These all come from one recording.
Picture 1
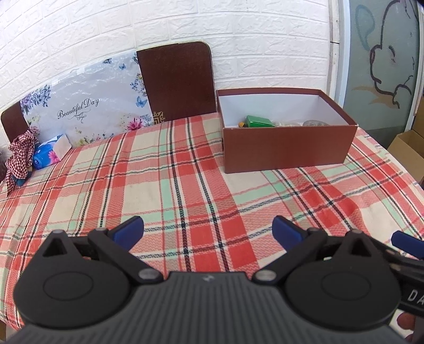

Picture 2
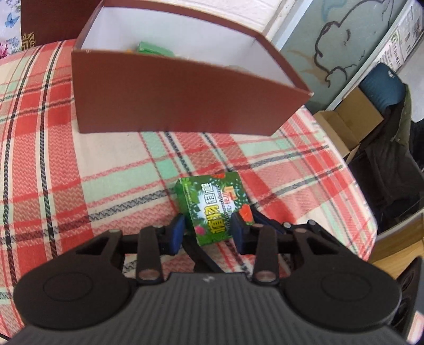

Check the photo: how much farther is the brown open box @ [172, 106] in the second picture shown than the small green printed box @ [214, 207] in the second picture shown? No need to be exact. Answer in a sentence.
Depth difference is 1 inch.
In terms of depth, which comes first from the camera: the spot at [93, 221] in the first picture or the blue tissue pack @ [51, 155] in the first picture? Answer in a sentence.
The nearer one is the spot at [93, 221] in the first picture.
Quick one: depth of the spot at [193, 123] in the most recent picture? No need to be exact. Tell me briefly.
Approximately 9 inches.
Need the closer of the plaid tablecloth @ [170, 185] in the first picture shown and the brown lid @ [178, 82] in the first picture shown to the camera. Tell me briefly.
Looks like the plaid tablecloth.
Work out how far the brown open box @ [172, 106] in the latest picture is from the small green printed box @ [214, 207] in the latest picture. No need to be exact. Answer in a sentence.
That's roughly 4 inches.
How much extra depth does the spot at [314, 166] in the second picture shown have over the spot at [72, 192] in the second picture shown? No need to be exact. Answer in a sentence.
That's about 6 inches.
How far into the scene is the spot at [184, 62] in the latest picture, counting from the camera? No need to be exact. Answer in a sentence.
Its depth is about 6 inches.
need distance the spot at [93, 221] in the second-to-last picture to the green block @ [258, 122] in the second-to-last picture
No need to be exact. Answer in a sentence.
It's about 16 inches.
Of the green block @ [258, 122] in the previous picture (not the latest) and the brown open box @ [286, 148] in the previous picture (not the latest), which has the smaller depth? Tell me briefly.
The brown open box, by the look of it.
